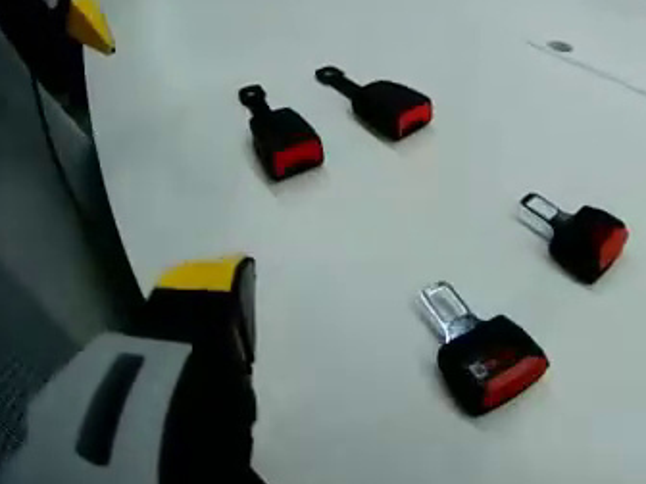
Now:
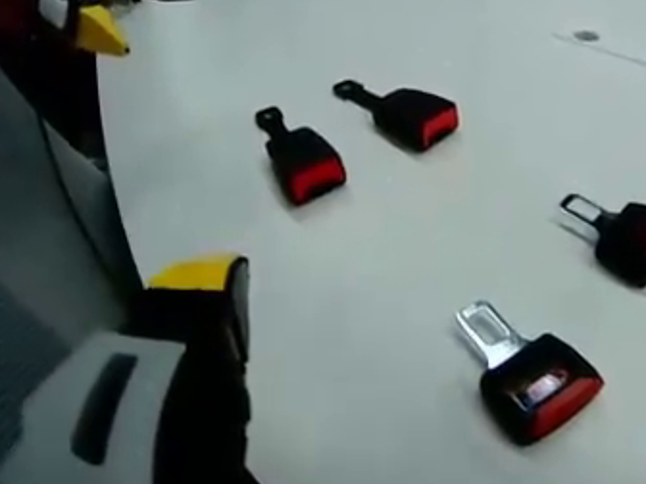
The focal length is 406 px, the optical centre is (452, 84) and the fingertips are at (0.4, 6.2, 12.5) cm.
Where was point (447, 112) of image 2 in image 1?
[422, 106]
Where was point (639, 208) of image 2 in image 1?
[592, 211]
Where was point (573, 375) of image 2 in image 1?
[522, 354]
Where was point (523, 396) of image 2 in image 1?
[477, 370]
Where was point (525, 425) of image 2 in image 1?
[477, 397]
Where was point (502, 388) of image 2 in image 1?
[458, 362]
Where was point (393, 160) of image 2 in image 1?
[368, 146]
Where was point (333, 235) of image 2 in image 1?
[309, 213]
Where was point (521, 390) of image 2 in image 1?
[475, 364]
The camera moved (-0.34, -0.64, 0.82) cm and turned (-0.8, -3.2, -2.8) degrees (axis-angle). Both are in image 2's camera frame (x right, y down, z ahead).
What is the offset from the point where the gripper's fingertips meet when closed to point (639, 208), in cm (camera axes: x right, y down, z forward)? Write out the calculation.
In image 1: (592, 211)
Lens distortion: too large to triangulate
Depth by eye ≈ 24.8 cm
Right of the camera ≈ 12.8 cm
Down from the camera ≈ 8.5 cm
Offset = (right, down, depth) − fingertips = (12.8, 8.5, 24.8) − (0.4, 6.2, 12.5) = (12.4, 2.3, 12.3) cm
Is that point where the fingertips would close? no
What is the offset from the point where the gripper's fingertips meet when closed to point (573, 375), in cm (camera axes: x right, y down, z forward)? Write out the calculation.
In image 1: (522, 354)
Lens distortion: too large to triangulate
Depth by eye ≈ 15.1 cm
Right of the camera ≈ 5.8 cm
Down from the camera ≈ 13.9 cm
Offset = (right, down, depth) − fingertips = (5.8, 13.9, 15.1) − (0.4, 6.2, 12.5) = (5.4, 7.7, 2.6) cm
Is that point where the fingertips would close? no
